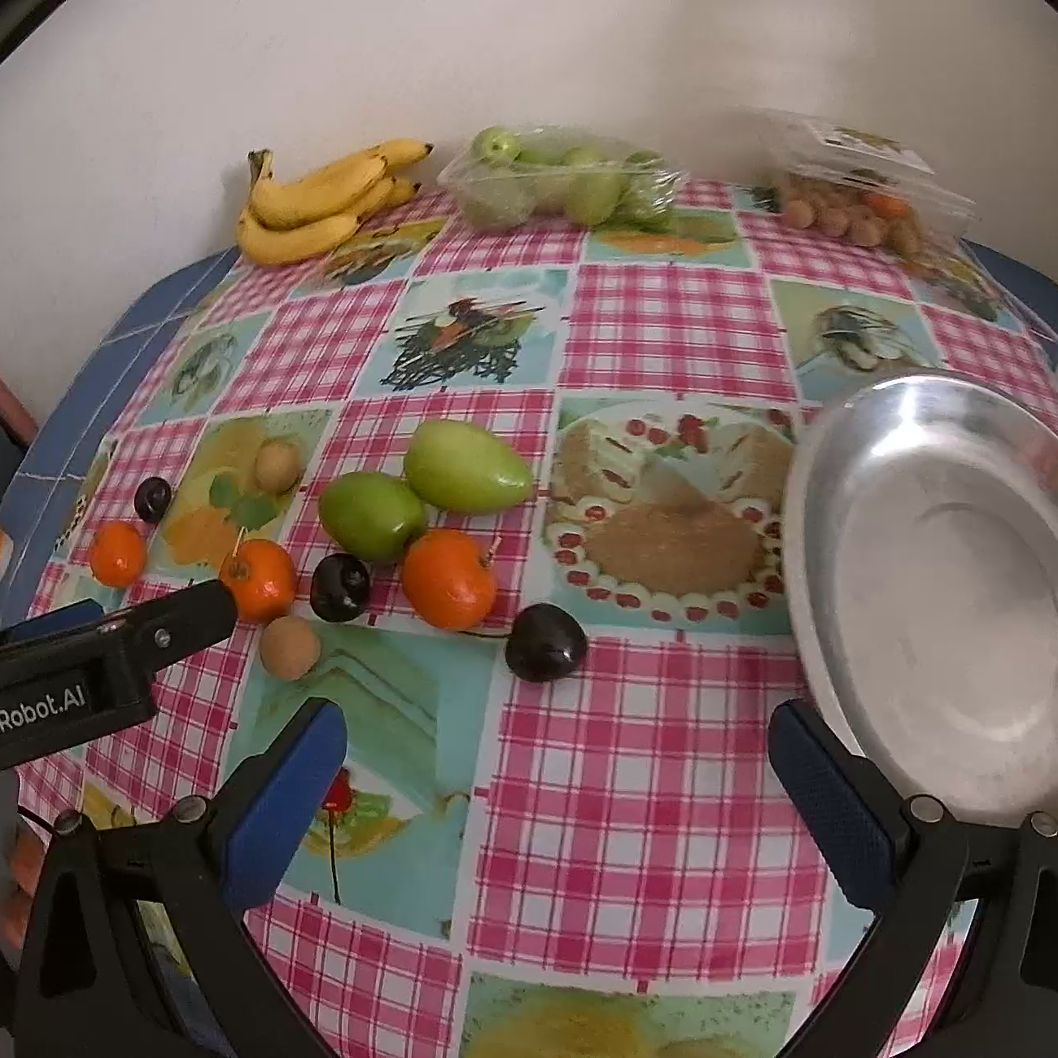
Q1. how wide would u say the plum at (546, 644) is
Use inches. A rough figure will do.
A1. Maybe 1 in.

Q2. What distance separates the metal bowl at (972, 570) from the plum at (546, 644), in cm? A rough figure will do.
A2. Around 20 cm.

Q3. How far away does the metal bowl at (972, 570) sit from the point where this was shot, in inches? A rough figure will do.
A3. It's roughly 7 in from the lens.

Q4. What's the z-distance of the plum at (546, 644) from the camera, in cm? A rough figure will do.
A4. Depth: 16 cm.

